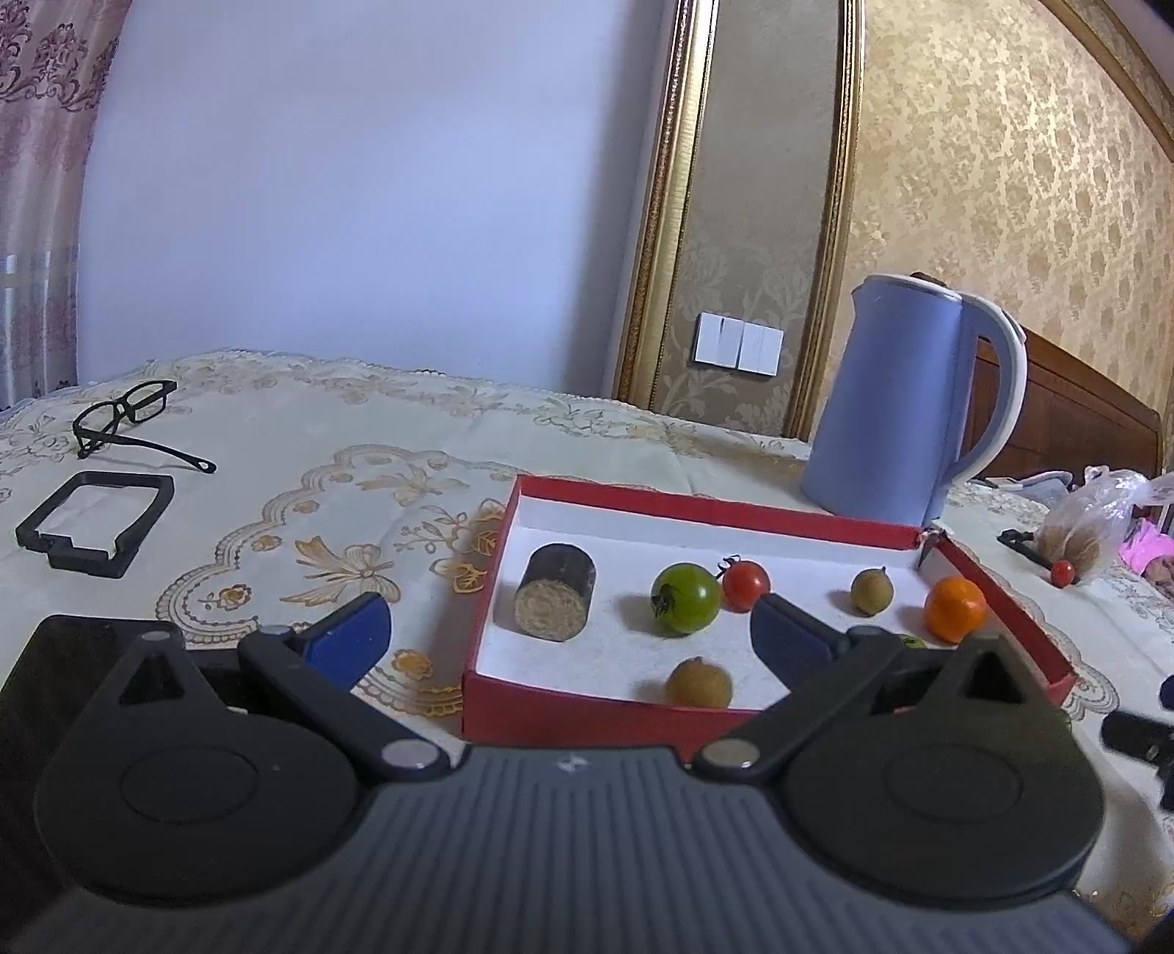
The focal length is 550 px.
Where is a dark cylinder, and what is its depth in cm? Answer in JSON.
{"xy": [555, 602], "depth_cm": 23.6}
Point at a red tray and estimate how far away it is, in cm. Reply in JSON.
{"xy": [705, 507], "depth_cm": 35.0}
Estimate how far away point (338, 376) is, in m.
0.654
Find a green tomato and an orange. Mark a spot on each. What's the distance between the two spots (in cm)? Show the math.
Green tomato: at (687, 599), depth ~ 25.0 cm
Orange: at (954, 607), depth ~ 26.4 cm
Difference in the image plane ~ 18.0 cm
Depth difference = 26.4 - 25.0 = 1.4 cm
Total distance = sqrt(difference in the image plane**2 + depth difference**2) = sqrt(18.0**2 + 1.4**2) = 18.1 cm
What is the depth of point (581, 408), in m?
0.692
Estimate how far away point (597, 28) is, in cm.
81.4
